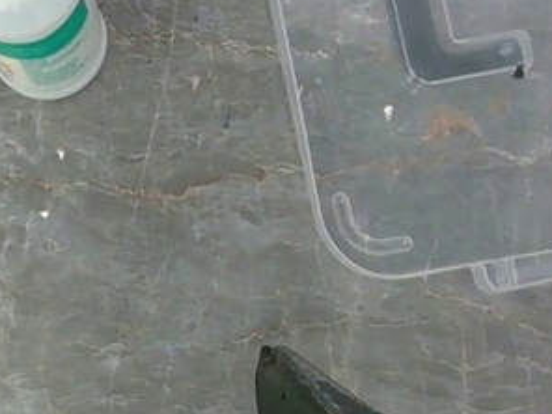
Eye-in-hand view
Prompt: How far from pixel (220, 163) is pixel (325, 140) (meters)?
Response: 0.039

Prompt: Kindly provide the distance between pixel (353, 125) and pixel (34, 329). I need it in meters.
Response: 0.141

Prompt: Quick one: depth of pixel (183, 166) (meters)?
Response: 0.305

